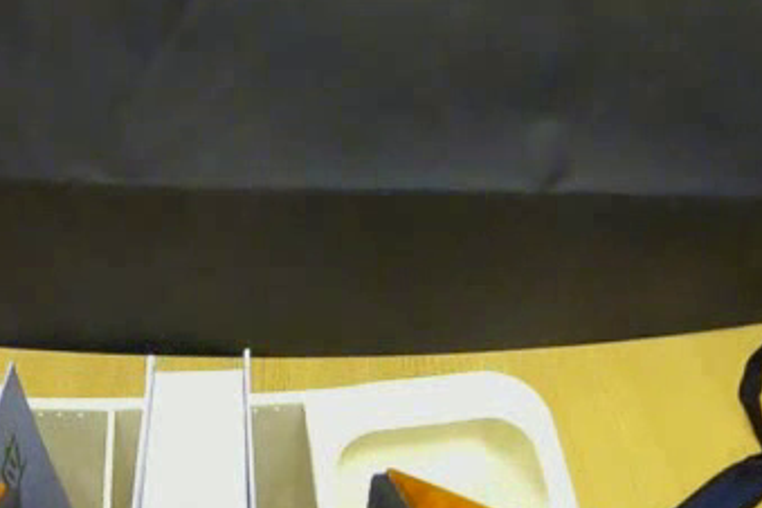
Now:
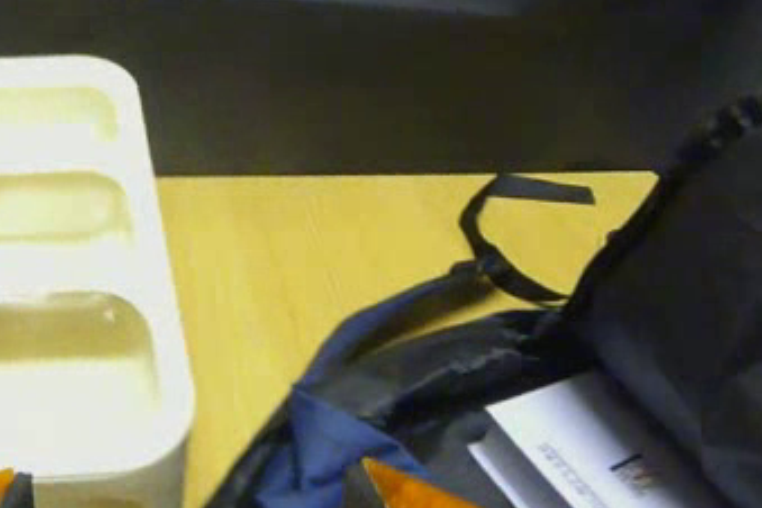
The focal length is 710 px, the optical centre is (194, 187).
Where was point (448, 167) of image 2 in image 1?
[733, 332]
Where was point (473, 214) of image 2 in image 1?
[753, 388]
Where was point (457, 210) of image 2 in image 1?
[736, 380]
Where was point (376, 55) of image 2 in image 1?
[696, 236]
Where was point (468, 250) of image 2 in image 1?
[755, 440]
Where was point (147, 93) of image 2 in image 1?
[460, 283]
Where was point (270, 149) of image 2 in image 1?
[574, 329]
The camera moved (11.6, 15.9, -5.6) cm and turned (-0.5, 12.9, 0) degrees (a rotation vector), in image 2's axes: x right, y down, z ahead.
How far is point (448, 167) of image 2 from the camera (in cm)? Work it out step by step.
Same point in image 1: (733, 332)
Lens distortion: too large to triangulate
Depth ≈ 62.3 cm
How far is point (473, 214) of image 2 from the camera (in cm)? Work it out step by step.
Same point in image 1: (753, 388)
Lens distortion: too large to triangulate
Depth ≈ 55.8 cm
